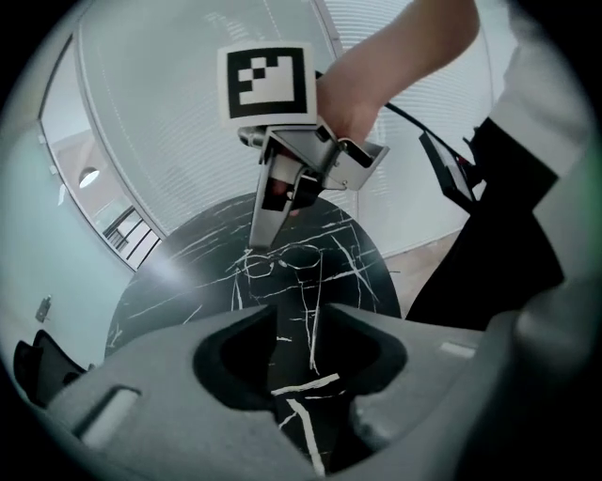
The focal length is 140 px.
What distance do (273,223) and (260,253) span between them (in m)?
0.138

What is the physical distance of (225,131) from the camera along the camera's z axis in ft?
1.372

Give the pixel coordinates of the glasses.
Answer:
(279,261)

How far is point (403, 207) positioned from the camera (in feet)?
2.196

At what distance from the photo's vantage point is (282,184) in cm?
12.5

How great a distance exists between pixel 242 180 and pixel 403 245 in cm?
109.8

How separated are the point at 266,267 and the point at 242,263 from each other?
0.190 feet

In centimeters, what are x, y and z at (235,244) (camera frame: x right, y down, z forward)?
(-14.7, 1.6, 30.5)

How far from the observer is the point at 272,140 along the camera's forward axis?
92mm

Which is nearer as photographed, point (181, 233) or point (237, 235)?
point (237, 235)

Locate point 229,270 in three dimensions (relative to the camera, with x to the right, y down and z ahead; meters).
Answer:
(-0.138, 0.062, 0.254)

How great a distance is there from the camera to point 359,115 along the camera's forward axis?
0.351ft

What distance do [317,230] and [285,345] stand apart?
0.641ft

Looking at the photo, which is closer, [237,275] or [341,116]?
[341,116]

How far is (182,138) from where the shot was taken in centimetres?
39.6

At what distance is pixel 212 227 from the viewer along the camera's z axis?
0.402 m

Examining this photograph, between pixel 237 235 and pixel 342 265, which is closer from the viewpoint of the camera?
pixel 342 265

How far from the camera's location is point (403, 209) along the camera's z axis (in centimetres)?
68.1
